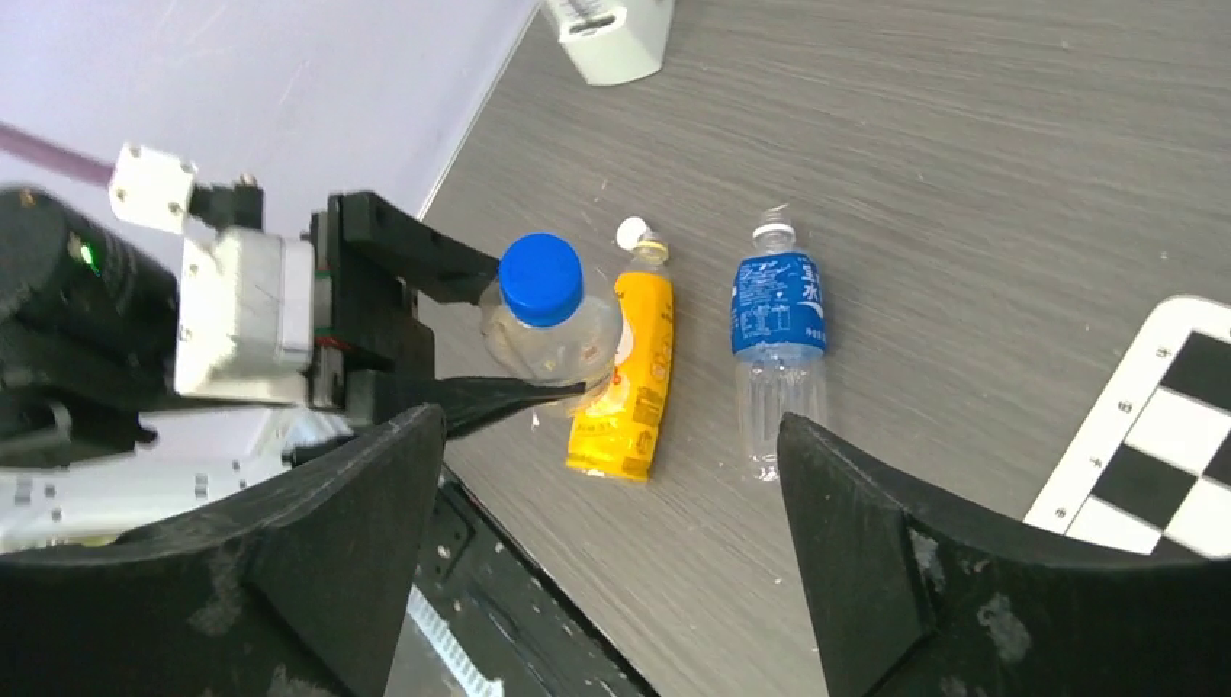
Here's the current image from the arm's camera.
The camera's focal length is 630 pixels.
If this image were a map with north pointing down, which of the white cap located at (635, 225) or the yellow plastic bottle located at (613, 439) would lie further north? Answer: the yellow plastic bottle
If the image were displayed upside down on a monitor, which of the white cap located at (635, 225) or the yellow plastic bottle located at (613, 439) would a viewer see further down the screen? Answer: the white cap
